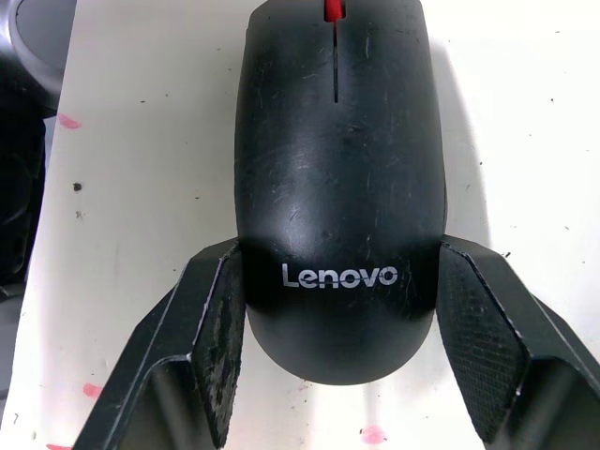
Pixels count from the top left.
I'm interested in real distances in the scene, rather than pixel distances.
1. Please compute the straight-line distance between the point at 391,149 and the point at 338,47.
It comes to 30 millimetres.
2. farther from camera: the point at 69,182 than the point at 377,331? (yes/no)
yes
3. depth of the point at 18,228
About 265 millimetres.
4. Along the camera's depth axis, how much farther is the point at 468,165 than the point at 338,47?
Close to 27 millimetres.
5. checking depth order, the point at 391,149 or the point at 73,119 nearer the camera?
The point at 391,149 sits closer.
